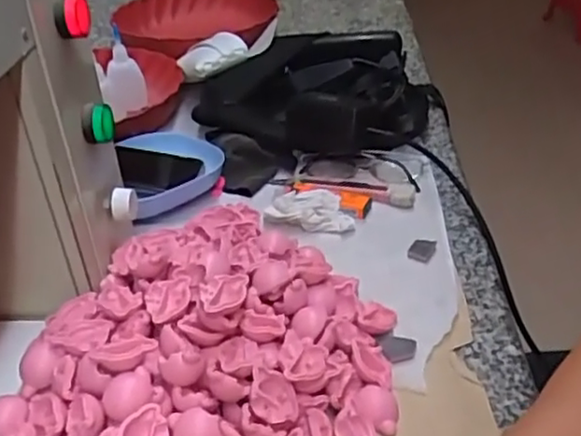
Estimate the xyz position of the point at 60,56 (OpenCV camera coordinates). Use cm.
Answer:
(-15.7, -11.0, 43.7)

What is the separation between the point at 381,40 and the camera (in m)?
0.738

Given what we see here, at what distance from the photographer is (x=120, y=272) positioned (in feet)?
1.575

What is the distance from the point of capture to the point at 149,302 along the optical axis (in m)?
0.418

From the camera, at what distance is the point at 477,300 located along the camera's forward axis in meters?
0.493

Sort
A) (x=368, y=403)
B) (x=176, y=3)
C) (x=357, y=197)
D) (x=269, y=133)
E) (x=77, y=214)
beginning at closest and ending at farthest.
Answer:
(x=368, y=403) < (x=77, y=214) < (x=357, y=197) < (x=269, y=133) < (x=176, y=3)

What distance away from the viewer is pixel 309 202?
1.918 feet

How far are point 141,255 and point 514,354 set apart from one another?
279 mm

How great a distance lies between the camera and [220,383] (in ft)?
1.251

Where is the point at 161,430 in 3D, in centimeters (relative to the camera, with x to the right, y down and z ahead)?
(-7.3, 11.9, 36.9)

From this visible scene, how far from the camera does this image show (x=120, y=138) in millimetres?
665

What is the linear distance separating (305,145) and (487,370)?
0.291 m

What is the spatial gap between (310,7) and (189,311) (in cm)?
81.4

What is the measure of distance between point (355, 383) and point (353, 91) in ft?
1.318

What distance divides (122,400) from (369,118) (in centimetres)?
35.8

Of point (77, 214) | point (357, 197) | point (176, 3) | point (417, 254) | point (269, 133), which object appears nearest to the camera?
point (77, 214)

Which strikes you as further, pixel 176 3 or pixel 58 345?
pixel 176 3

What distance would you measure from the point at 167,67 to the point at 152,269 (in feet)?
1.402

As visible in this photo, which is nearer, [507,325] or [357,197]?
[507,325]

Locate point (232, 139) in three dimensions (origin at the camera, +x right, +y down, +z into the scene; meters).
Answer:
(-0.061, -0.082, 0.670)

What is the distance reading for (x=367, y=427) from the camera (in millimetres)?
398

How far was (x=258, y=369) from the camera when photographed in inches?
15.30

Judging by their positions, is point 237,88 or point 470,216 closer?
point 470,216
